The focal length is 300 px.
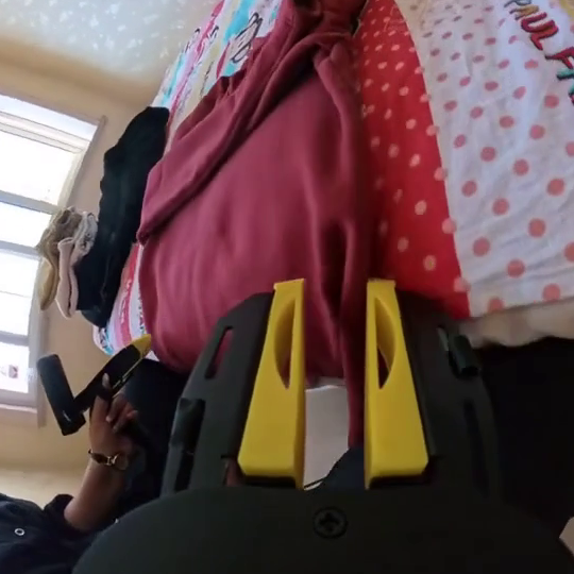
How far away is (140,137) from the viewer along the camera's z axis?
76.1 centimetres

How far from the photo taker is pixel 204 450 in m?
0.064

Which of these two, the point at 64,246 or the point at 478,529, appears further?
the point at 64,246

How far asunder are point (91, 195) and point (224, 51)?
141.5cm

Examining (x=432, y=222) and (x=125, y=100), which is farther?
(x=125, y=100)

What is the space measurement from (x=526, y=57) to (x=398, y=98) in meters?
0.098

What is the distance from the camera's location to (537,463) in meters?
0.110

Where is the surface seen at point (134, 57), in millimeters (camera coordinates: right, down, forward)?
(-1006, -1422, 1432)

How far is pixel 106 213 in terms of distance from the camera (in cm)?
73.0

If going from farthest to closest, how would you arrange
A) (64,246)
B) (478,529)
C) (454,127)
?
(64,246), (454,127), (478,529)

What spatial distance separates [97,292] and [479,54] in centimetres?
99.7

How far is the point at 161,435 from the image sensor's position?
48.3 cm

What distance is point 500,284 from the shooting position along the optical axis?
0.121 metres

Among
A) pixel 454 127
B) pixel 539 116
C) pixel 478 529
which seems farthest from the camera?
pixel 454 127

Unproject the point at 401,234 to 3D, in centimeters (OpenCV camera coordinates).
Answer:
(6.5, -3.1, 16.2)

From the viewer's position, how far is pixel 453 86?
0.511 ft

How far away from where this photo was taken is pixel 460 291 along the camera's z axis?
0.439ft

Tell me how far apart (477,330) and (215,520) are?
5.60 inches

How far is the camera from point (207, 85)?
654mm

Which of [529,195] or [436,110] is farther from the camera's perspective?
[436,110]

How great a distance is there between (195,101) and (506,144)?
0.794m

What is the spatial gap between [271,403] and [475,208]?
139 millimetres

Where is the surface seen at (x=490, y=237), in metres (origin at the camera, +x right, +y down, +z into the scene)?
(0.102, -0.026, 0.127)
